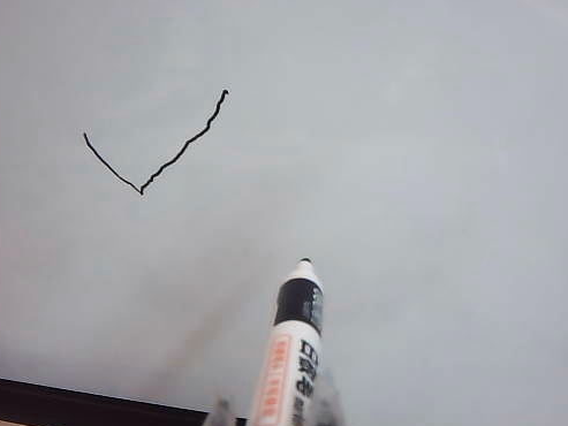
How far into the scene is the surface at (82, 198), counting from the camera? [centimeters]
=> 36.2 cm
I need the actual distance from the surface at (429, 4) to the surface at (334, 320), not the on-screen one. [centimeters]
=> 19.9 cm
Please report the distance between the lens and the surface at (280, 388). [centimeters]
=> 11.1 cm
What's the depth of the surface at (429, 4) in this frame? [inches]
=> 9.5 in
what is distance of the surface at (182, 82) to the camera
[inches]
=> 11.9 in
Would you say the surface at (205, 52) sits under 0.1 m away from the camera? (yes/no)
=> no
